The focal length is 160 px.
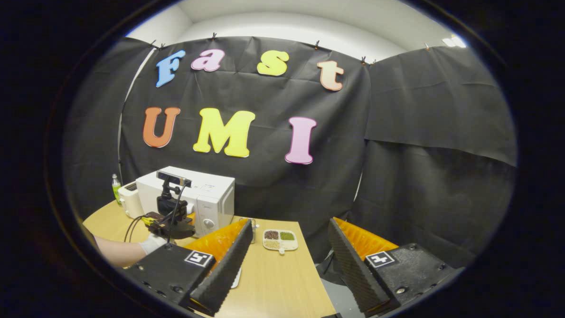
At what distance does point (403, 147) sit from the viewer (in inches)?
24.52

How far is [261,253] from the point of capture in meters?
0.51

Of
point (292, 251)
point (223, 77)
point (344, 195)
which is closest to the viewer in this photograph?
point (292, 251)

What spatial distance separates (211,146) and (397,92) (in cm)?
120.0

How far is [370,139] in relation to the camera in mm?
898

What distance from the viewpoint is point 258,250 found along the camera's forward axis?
523 millimetres

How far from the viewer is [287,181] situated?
92.3 cm

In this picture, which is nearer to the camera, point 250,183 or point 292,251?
point 292,251

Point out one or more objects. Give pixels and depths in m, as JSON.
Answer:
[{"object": "microwave", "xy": [209, 194], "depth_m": 0.515}]

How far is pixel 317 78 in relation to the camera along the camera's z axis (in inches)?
33.82

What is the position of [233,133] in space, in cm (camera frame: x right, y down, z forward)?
(-29.3, -17.3, 86.9)

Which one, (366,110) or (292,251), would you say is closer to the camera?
(292,251)

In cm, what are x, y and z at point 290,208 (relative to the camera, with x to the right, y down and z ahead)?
(5.4, 36.9, 94.8)

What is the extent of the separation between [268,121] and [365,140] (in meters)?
0.67

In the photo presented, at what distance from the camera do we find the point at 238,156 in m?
0.89

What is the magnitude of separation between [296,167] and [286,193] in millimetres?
201

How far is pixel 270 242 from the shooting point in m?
0.57

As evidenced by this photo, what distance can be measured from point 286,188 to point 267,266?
0.56 metres
